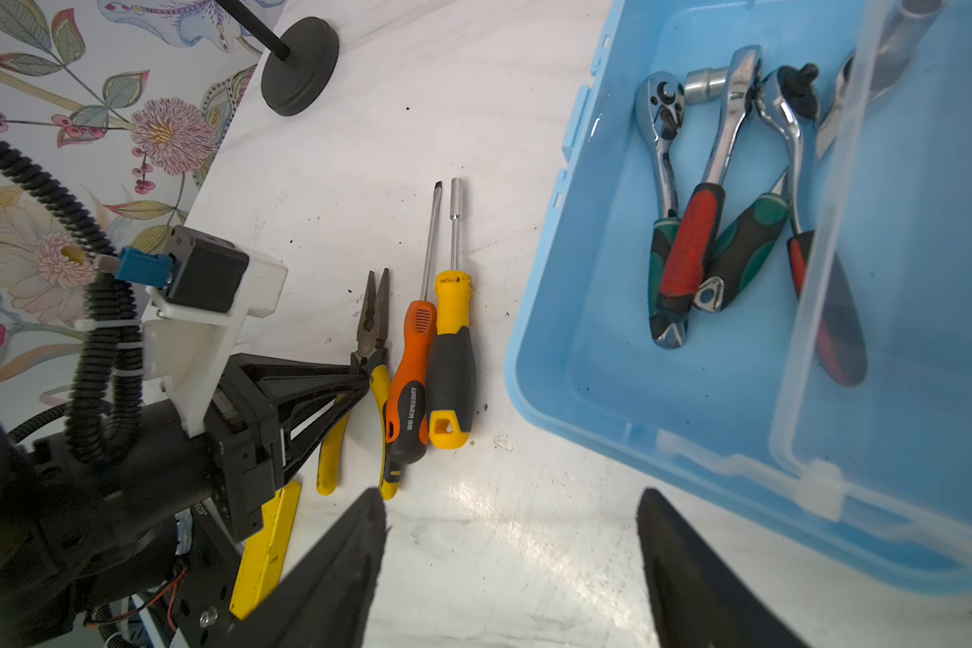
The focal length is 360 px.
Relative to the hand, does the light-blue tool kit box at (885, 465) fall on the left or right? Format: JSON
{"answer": "right"}

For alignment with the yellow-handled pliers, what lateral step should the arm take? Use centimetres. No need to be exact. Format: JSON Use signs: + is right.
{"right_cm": -10}

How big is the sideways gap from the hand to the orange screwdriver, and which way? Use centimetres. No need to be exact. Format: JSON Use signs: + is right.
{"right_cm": -6}

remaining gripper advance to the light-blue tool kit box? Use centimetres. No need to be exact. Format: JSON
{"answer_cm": 5}

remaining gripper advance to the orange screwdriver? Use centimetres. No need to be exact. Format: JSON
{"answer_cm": 12}

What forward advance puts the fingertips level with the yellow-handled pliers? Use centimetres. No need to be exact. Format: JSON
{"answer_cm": 17}

